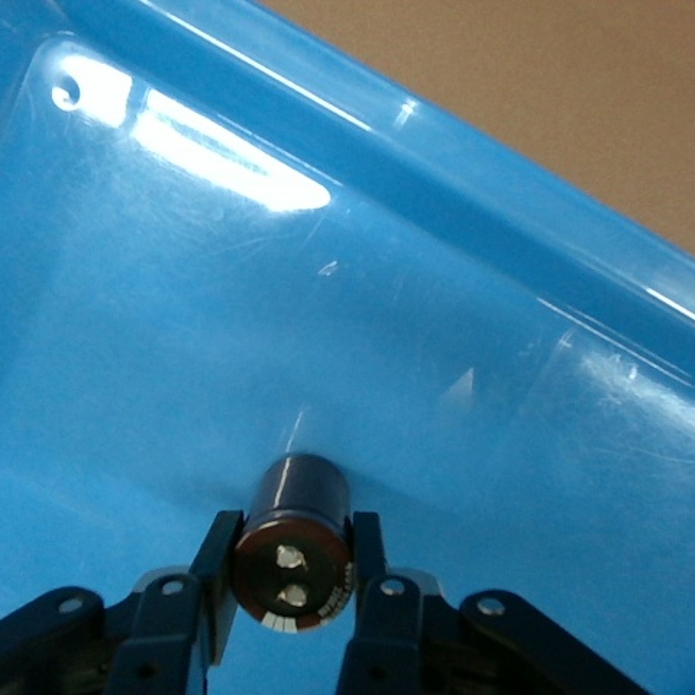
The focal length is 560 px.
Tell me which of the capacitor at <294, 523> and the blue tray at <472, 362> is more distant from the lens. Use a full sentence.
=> Of the capacitor at <294, 523> and the blue tray at <472, 362>, the more distant from the viewpoint is the blue tray.
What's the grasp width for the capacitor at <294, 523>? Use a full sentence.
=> A grasp on the capacitor at <294, 523> requires a jaw opening of about 2.7 centimeters.
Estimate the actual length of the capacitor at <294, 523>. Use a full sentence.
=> The real-world length of the capacitor at <294, 523> comes to approximately 5.0 centimeters.
